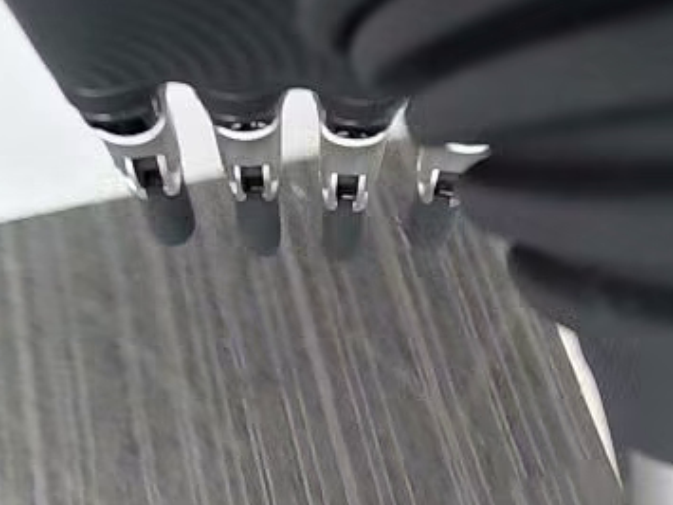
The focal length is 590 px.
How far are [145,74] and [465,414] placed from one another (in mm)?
599

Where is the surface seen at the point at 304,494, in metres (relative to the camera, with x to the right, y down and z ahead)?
(-0.034, 0.255, 0.596)

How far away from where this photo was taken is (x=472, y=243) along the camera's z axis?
71.1 cm

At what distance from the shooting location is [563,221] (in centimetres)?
5.7

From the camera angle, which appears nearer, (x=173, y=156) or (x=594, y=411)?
(x=173, y=156)

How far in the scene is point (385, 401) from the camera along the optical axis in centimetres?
63.4

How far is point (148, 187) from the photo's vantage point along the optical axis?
0.15m

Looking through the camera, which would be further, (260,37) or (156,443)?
(156,443)

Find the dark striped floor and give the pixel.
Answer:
[16, 477]

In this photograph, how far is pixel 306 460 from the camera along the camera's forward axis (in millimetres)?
611

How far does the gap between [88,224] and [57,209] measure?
0.146 feet

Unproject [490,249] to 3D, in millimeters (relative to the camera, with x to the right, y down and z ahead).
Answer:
(183, -1, 708)

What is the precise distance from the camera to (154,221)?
174 millimetres

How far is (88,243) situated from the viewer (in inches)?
28.45

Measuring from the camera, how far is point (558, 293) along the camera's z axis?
2.47 inches

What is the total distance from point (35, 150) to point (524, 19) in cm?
70.9

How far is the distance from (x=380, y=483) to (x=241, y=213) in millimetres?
497
